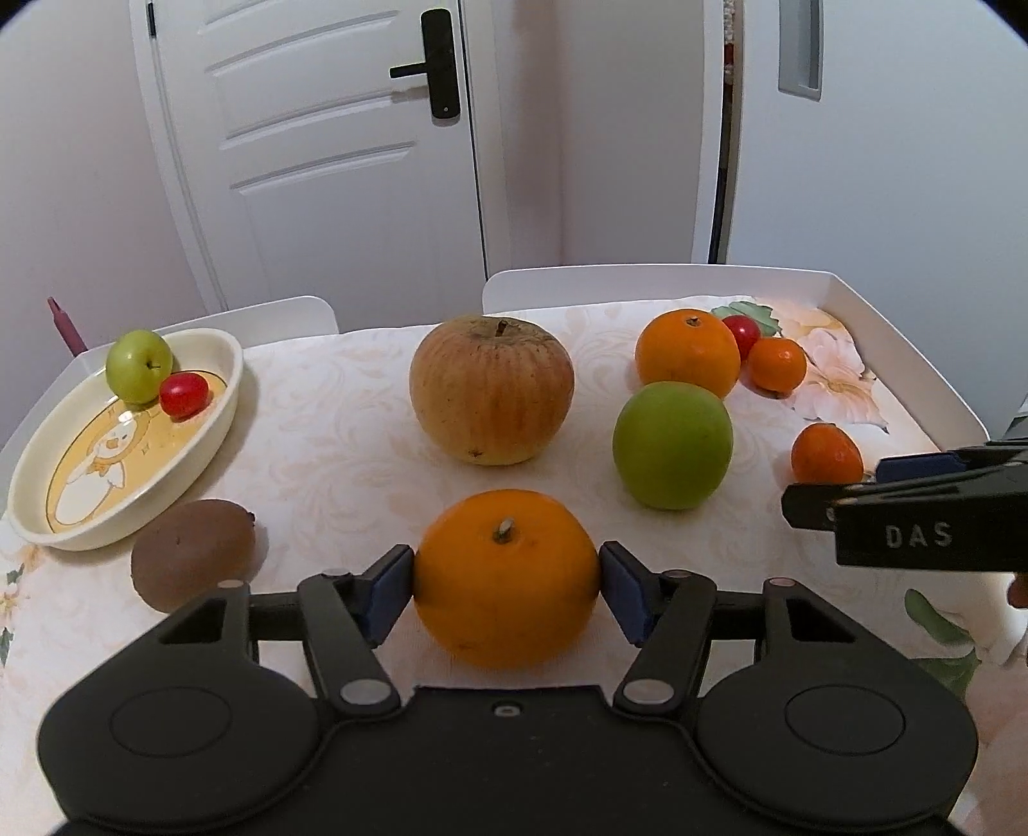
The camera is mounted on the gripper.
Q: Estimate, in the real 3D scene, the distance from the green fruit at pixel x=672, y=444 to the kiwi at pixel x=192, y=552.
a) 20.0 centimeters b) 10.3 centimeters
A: a
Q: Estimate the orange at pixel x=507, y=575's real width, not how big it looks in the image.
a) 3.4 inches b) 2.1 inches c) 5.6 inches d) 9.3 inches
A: b
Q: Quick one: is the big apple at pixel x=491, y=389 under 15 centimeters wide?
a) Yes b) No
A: a
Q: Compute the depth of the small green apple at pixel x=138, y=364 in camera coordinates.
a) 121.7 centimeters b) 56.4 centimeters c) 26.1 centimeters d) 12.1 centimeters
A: c
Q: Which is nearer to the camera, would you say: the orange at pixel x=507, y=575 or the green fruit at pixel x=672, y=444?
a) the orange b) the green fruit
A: a
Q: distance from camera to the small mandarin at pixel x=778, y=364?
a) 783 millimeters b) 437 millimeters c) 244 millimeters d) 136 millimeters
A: c
